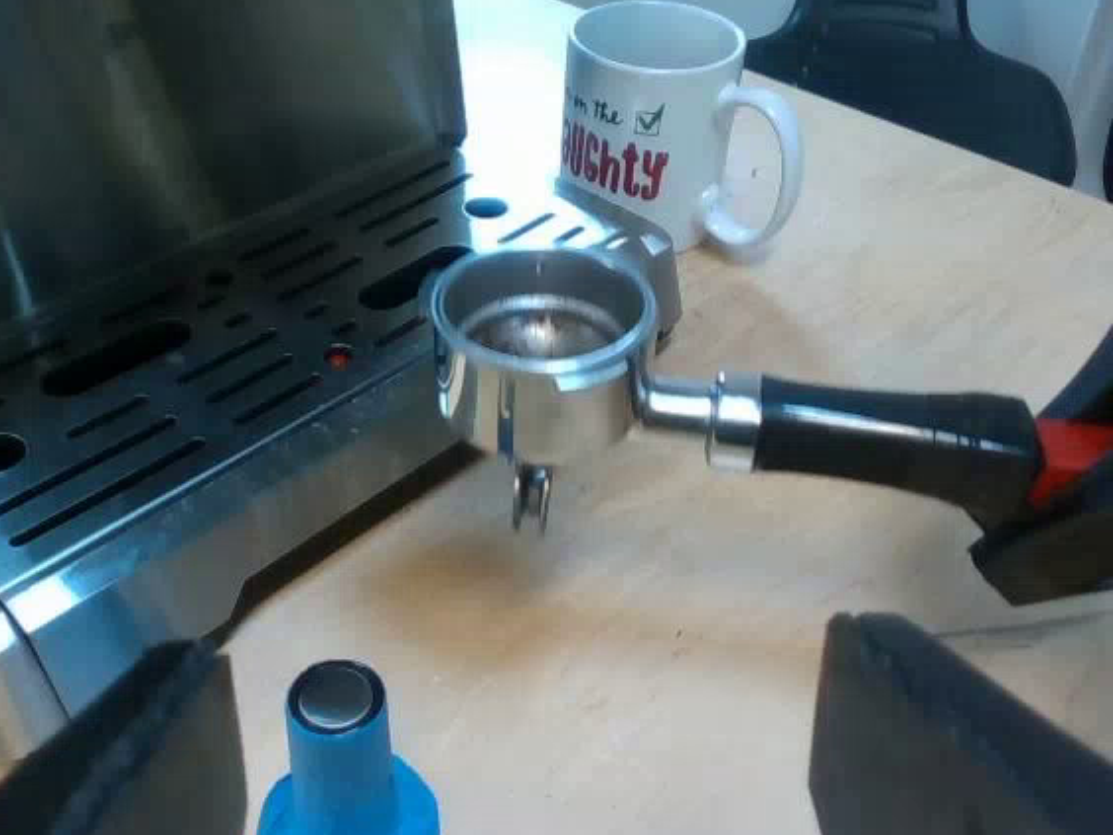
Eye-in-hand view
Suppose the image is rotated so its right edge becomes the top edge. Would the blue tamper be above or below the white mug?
below
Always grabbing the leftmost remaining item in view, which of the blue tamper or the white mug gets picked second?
the white mug
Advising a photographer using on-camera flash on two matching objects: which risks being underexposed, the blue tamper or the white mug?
the white mug
